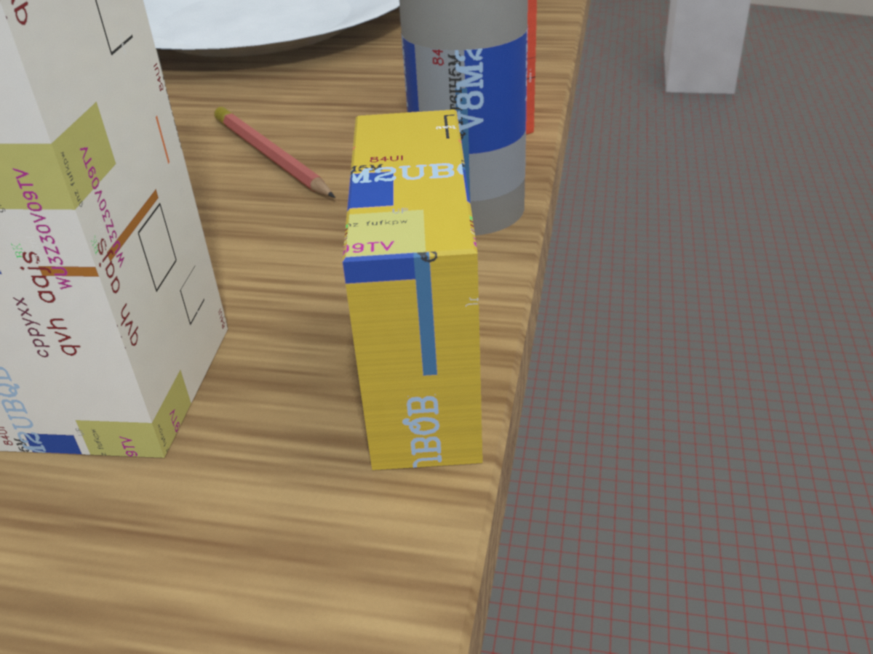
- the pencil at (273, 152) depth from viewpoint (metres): 0.375
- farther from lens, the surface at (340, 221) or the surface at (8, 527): surface at (340, 221)
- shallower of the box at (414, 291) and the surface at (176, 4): box at (414, 291)
